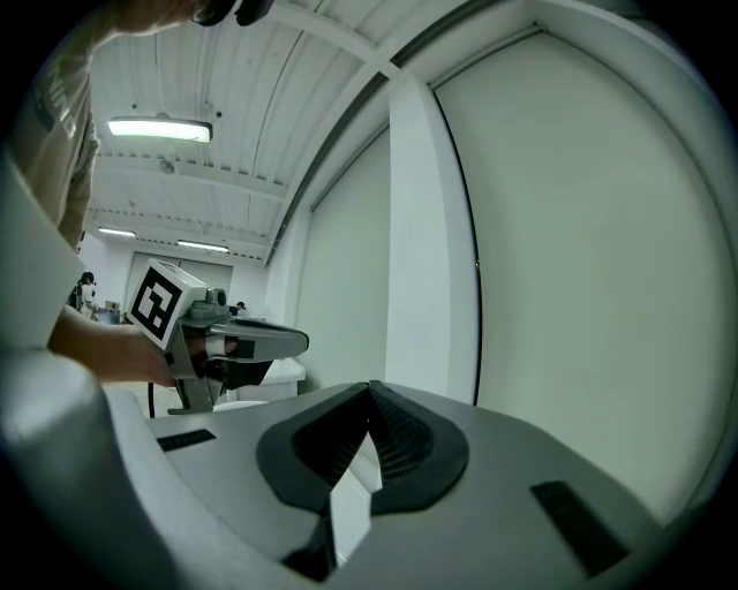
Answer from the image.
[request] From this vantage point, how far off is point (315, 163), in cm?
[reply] 146.3
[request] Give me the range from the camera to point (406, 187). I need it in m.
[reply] 0.512
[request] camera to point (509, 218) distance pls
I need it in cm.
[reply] 38.9
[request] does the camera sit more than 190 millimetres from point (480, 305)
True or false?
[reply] True.
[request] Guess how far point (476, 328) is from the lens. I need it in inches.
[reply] 16.9
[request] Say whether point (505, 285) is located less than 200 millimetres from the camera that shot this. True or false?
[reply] False.
